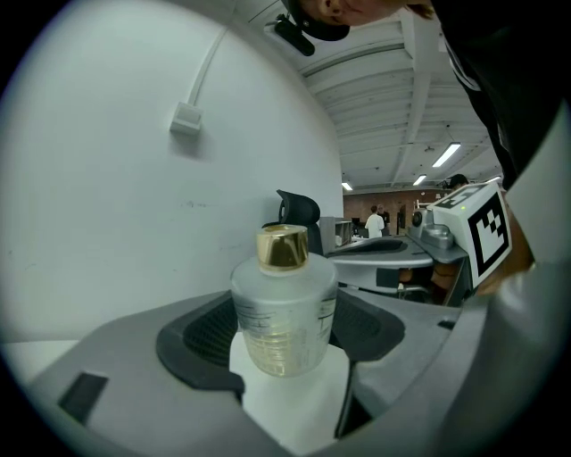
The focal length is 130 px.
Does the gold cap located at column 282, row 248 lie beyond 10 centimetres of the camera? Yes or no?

No.

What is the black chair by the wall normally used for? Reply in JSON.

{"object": "chair", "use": "sitting"}

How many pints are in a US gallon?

There are 8 pints in a US gallon.

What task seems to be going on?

Gripping or handling a bottle

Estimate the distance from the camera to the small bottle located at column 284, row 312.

5.8 centimetres, roughly.

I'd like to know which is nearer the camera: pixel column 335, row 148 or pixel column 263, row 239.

The closer one is pixel column 263, row 239.

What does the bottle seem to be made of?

It seems to be made of clear or frosted glass or plastic.

